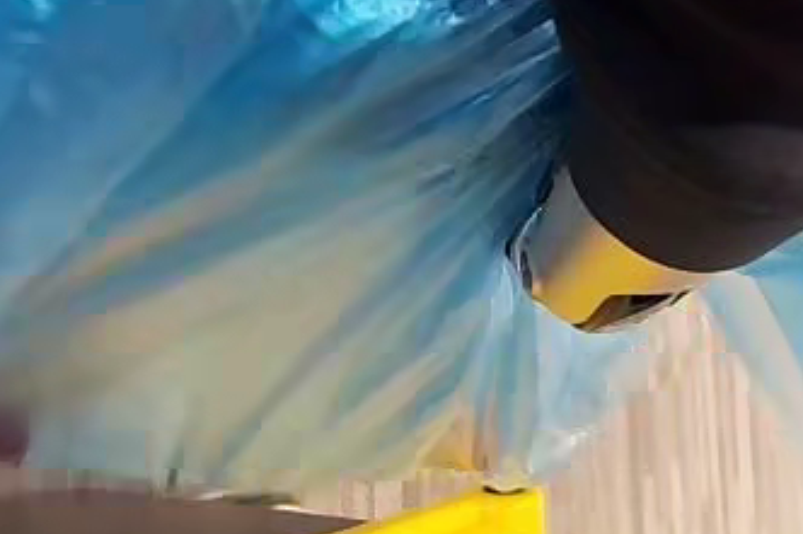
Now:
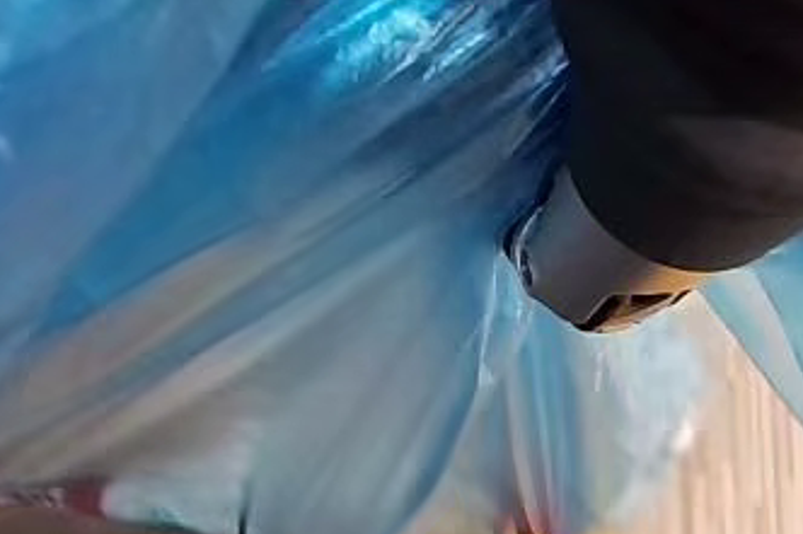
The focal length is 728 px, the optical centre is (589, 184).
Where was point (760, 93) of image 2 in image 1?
on the gripper
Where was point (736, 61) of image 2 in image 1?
on the gripper
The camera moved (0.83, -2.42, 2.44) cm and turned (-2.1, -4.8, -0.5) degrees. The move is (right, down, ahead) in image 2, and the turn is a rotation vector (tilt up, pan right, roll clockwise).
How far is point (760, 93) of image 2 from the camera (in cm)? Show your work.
In image 1: it moves with the camera, so can't triangulate
Depth ≈ 10.0 cm
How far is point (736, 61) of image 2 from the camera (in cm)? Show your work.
In image 1: it moves with the camera, so can't triangulate
Depth ≈ 9.7 cm
